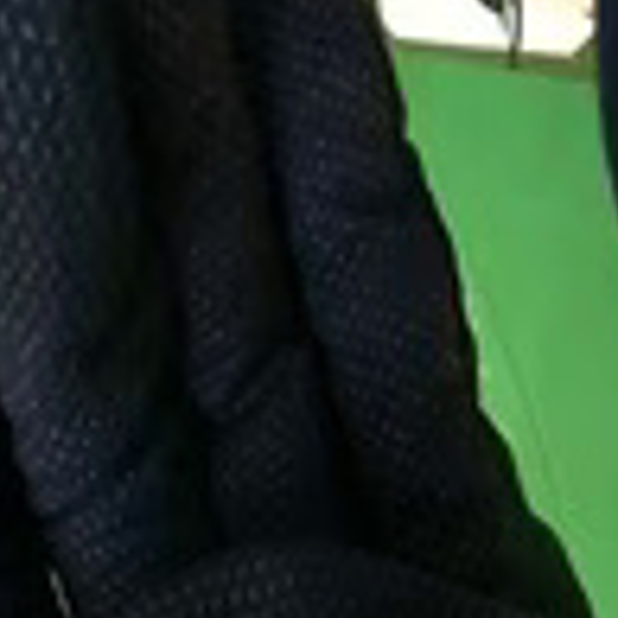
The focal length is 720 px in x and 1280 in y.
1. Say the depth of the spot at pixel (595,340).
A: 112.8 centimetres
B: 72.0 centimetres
B
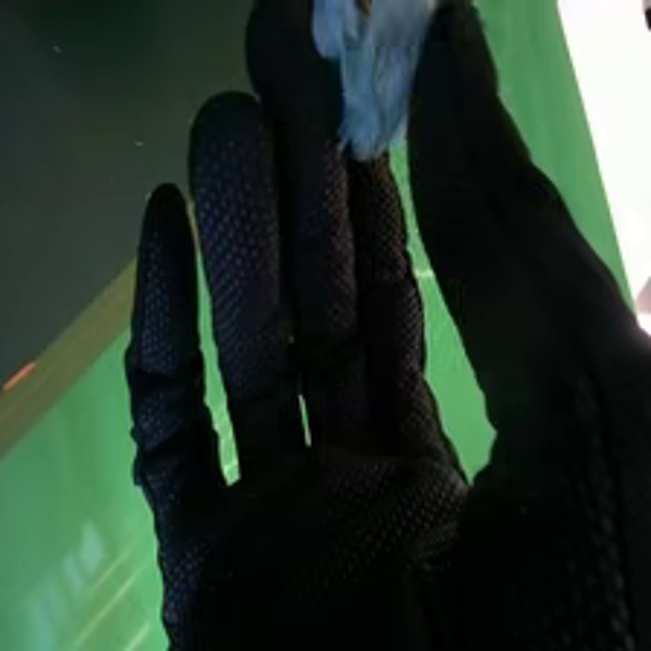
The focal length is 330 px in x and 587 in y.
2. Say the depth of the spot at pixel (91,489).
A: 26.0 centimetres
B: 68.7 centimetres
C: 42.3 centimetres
B
